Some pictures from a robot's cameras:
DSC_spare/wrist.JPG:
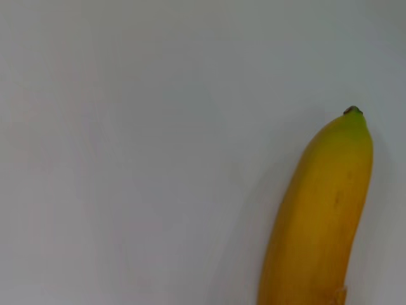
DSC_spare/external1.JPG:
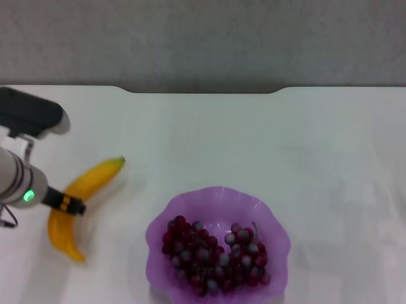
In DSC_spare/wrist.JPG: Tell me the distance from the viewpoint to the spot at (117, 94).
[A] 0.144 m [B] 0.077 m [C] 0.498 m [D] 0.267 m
[D]
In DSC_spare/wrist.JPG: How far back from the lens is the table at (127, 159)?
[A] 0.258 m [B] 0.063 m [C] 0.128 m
[A]
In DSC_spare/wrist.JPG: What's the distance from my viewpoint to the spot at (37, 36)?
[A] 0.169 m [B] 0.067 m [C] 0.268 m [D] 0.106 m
[C]
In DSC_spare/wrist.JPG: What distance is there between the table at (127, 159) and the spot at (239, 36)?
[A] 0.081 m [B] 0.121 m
[B]
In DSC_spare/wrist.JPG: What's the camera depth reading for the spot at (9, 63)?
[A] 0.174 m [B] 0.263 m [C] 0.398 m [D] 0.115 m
[B]
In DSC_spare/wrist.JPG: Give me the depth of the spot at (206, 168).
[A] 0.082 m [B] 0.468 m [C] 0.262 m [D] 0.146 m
[C]
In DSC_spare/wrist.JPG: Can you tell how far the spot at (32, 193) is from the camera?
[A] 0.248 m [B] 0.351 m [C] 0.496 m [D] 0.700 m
[A]
